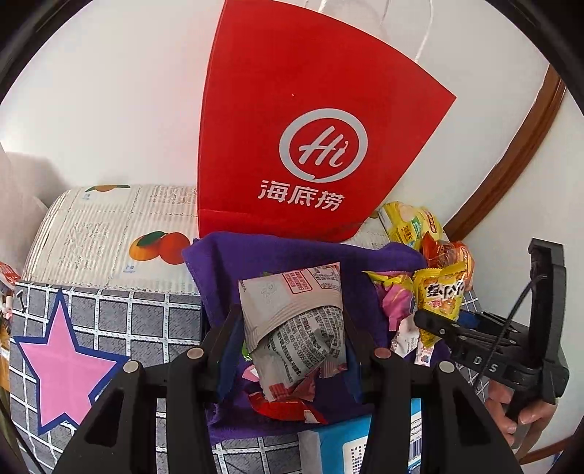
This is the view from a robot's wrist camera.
**In this image, which is closer: the spot at pixel (x=268, y=330) or the spot at pixel (x=345, y=218)? Answer in a sentence.**
Of the two, the spot at pixel (x=268, y=330) and the spot at pixel (x=345, y=218), the one nearest the camera is the spot at pixel (x=268, y=330).

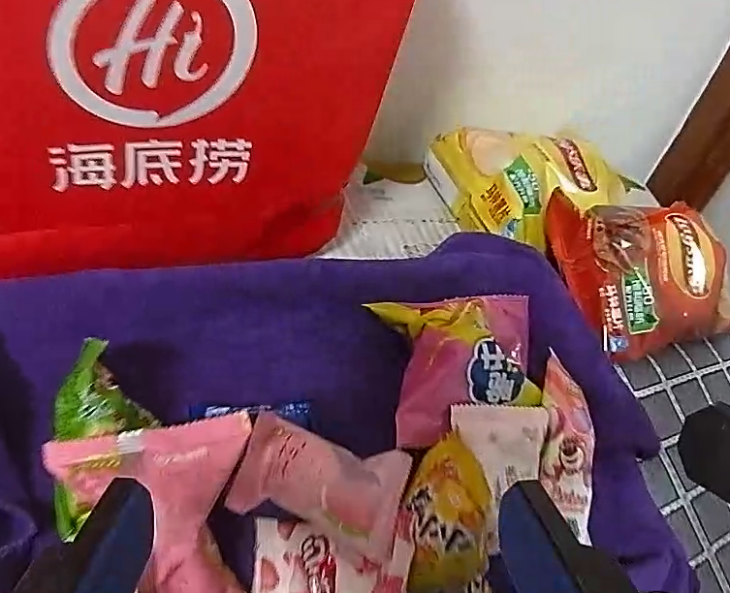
**In this image, which is closer: the spot at pixel (x=261, y=195) or the spot at pixel (x=137, y=452)? Answer in a sentence.**
Of the two, the spot at pixel (x=261, y=195) and the spot at pixel (x=137, y=452), the one nearest the camera is the spot at pixel (x=137, y=452).

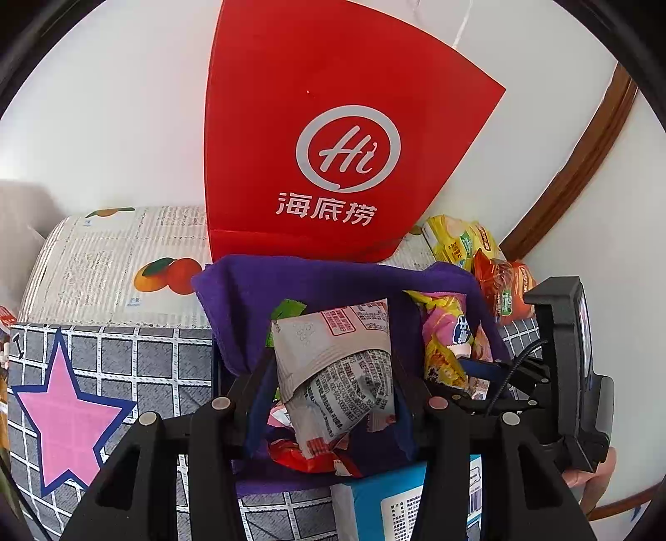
**In this image, which is closer: the spot at pixel (x=398, y=81) or the spot at pixel (x=392, y=147)? Answer in a sentence.**
Of the two, the spot at pixel (x=398, y=81) and the spot at pixel (x=392, y=147), the one nearest the camera is the spot at pixel (x=398, y=81).

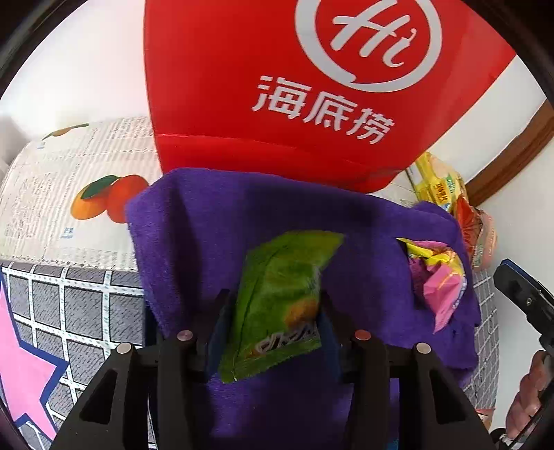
**In this image, which is closer: the spot at pixel (x=92, y=215) or the spot at pixel (x=212, y=410)? Answer in a sentence.**
Of the two, the spot at pixel (x=92, y=215) and the spot at pixel (x=212, y=410), the one nearest the camera is the spot at pixel (x=212, y=410).

